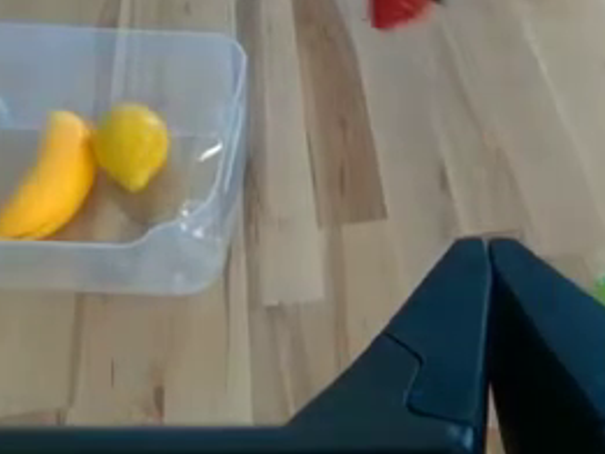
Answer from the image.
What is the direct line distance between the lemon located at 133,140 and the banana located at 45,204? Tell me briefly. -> Estimated: 6.0 cm.
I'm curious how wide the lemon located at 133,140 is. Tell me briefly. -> 4.3 cm or so.
